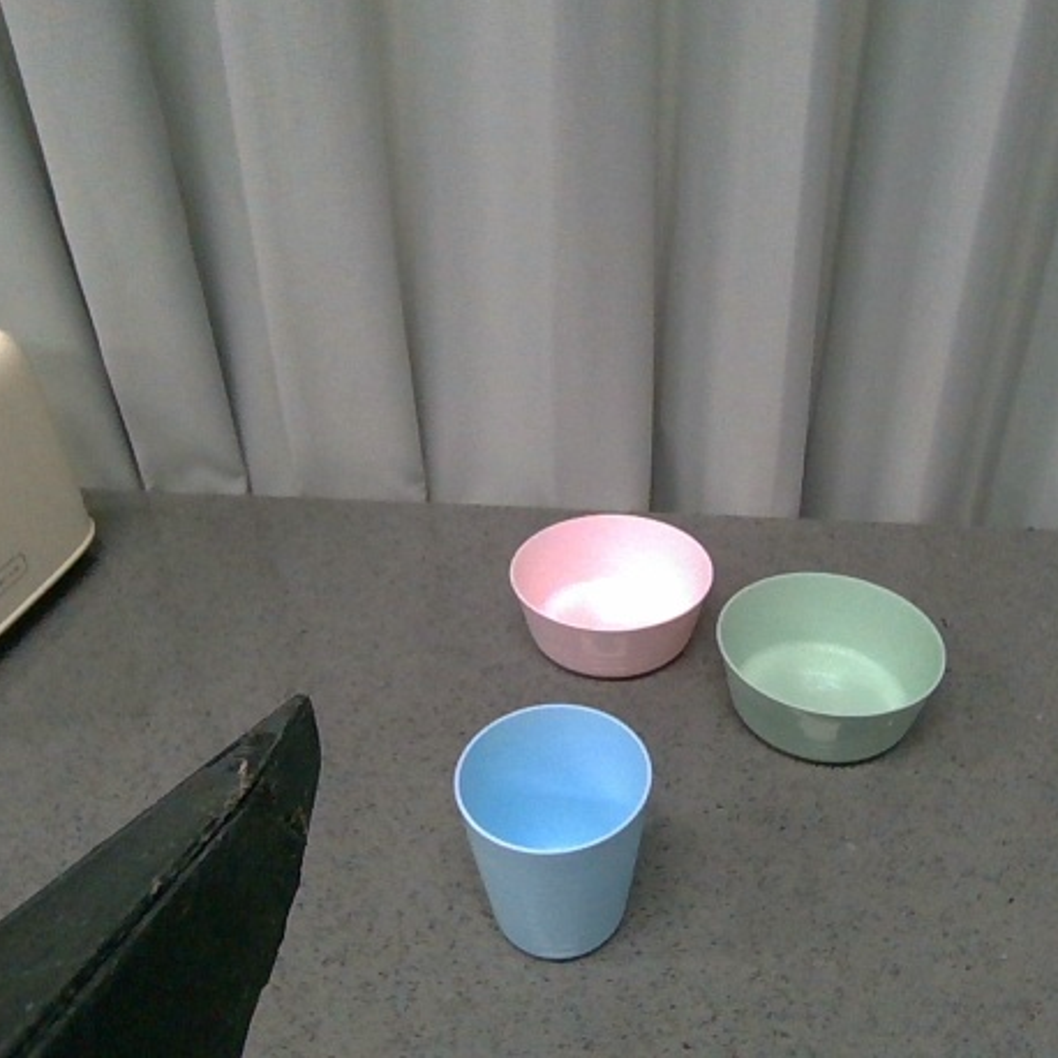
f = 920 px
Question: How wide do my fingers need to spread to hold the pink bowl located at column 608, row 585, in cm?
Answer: about 11.3cm

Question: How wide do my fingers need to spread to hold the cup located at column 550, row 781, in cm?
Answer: about 7.1cm

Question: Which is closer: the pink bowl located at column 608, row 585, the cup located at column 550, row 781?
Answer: the cup

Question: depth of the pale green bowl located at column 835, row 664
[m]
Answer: about 0.537m

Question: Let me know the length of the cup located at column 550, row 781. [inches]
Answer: about 3.9in

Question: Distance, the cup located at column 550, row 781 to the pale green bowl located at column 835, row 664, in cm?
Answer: about 20.6cm

